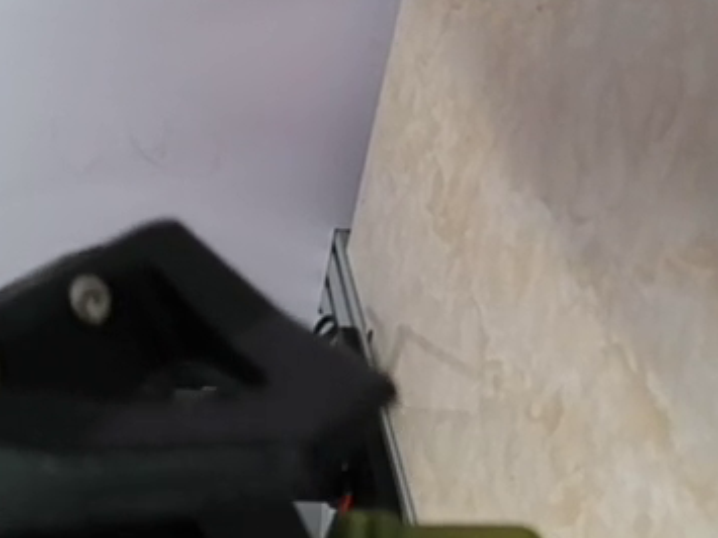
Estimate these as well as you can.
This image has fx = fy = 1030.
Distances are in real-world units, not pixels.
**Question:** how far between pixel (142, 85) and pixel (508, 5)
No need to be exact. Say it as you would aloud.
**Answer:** three hundred forty-two millimetres

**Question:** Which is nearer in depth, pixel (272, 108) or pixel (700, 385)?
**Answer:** pixel (700, 385)

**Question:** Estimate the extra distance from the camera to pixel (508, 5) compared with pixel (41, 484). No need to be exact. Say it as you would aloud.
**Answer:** three hundred thirty-nine millimetres

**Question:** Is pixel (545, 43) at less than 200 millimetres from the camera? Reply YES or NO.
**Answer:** NO

